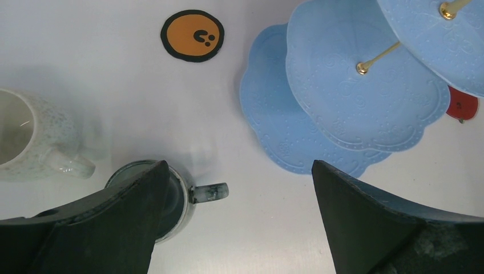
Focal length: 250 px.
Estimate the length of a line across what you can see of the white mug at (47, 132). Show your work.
Actual size: about 7.8 cm
Edges: (47, 101), (47, 176)
Size in the image = 176 - 101 = 75 px
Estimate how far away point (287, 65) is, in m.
0.248
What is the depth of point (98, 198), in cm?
8.9
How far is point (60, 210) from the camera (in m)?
0.077
